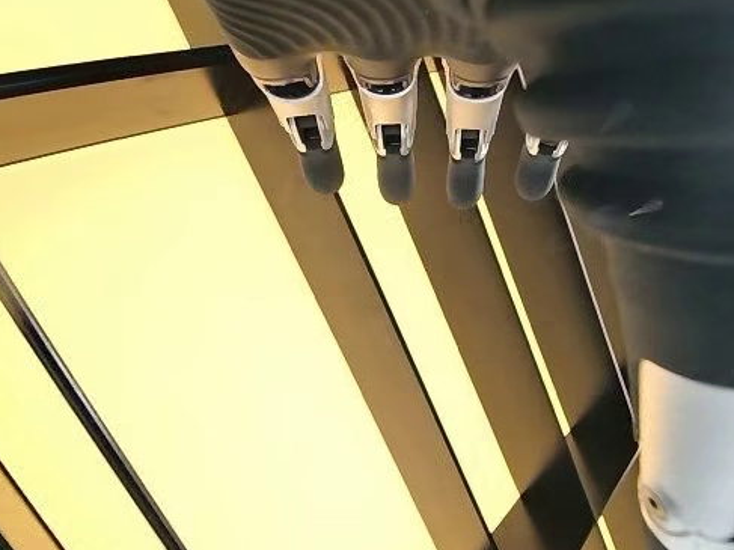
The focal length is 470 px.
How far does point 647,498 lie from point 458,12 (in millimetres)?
89

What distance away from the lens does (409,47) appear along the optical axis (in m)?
0.081

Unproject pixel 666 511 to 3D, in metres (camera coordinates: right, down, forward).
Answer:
(0.054, 0.043, 0.078)

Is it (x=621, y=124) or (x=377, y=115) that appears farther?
(x=377, y=115)

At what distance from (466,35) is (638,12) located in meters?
0.029

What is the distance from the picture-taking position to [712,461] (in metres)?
0.068

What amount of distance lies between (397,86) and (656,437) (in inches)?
4.44

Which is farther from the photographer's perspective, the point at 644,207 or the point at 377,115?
the point at 377,115

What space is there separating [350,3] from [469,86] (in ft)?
0.233

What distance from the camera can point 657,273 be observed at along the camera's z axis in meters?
0.060

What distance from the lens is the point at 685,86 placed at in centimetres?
4.8

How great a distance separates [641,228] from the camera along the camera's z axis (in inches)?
2.28

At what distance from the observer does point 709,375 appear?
0.062 metres

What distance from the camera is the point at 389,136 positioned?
166 millimetres

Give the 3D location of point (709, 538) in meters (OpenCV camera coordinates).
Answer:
(0.060, 0.046, 0.075)

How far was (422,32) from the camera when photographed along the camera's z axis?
0.250ft

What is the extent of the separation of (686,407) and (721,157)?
0.128ft

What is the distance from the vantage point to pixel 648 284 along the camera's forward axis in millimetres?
62

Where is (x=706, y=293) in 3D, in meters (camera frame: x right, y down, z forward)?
(0.044, 0.002, 0.057)
